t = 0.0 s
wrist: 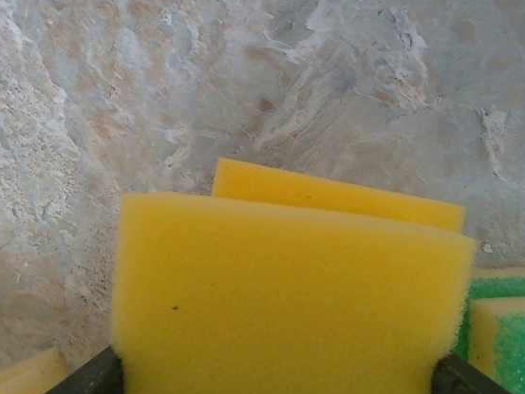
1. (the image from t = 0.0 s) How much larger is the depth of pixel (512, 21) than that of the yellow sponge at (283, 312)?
4.8 centimeters.
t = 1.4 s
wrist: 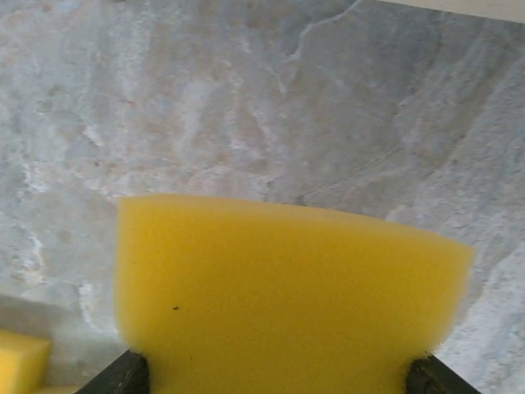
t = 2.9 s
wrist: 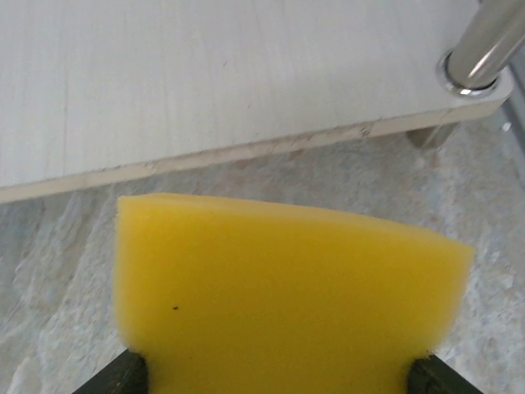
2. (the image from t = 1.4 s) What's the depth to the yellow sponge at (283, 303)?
It's 8.0 centimeters away.
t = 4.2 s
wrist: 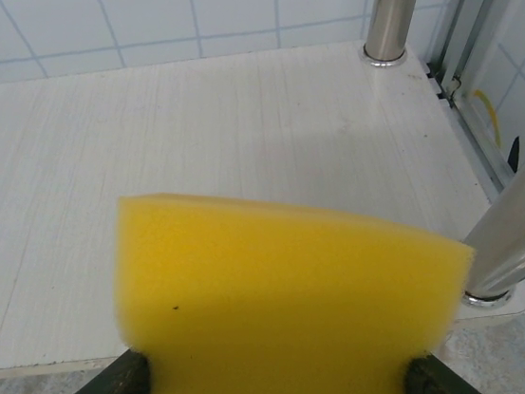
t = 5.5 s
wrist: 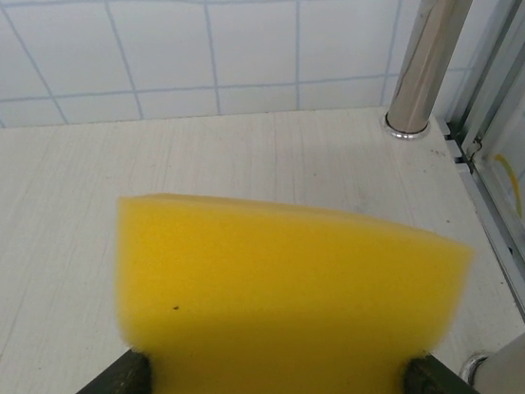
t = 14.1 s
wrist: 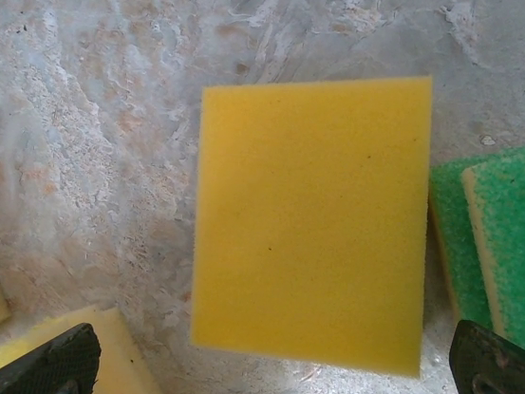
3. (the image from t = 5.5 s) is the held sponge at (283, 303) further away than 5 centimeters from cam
yes
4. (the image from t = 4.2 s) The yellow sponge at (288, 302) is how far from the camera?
Its depth is about 7.9 centimeters.
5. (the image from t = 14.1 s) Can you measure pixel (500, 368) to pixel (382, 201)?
About 4.8 centimeters, straight-line.
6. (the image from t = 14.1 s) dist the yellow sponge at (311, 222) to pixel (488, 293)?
Straight line: 4.8 centimeters.
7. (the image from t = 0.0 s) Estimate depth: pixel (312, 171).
Around 12.7 centimeters.
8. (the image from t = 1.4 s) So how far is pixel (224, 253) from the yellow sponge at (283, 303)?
Roughly 1.7 centimeters.
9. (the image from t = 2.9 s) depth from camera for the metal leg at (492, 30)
Roughly 15.6 centimeters.
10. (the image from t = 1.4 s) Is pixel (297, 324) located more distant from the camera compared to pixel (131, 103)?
no
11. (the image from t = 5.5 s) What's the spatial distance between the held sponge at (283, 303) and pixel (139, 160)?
They're about 18.3 centimeters apart.
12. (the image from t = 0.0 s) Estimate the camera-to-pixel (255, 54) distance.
About 12.5 centimeters.
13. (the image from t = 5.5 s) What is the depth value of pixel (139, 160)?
It's 23.6 centimeters away.
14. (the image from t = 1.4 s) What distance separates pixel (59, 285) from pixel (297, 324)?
Roughly 17.2 centimeters.
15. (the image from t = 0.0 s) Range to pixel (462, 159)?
It's about 12.6 centimeters away.
